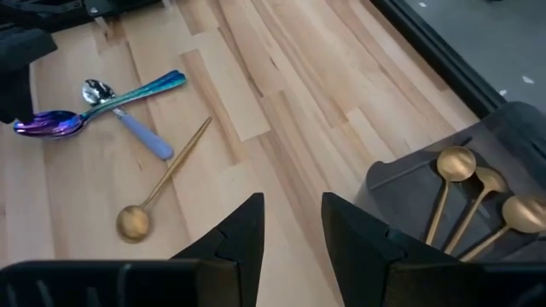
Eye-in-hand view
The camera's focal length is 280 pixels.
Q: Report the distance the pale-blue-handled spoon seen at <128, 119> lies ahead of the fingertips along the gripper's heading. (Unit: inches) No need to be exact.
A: about 10 in
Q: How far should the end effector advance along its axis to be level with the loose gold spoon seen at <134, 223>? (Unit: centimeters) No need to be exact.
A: about 15 cm
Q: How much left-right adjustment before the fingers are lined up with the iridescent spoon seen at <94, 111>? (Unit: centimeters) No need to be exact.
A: left: 24 cm
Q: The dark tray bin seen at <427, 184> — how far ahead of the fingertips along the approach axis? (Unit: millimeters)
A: about 189 mm
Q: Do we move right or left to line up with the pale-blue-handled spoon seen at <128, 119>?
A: left
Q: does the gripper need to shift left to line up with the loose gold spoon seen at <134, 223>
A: yes
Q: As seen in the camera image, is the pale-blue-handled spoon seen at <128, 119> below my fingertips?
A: no
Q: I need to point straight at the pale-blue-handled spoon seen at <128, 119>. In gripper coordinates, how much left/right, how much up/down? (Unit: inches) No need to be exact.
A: left: 8 in, down: 1 in
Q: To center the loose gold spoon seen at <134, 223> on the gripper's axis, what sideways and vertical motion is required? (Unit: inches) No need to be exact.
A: left: 6 in, down: 5 in
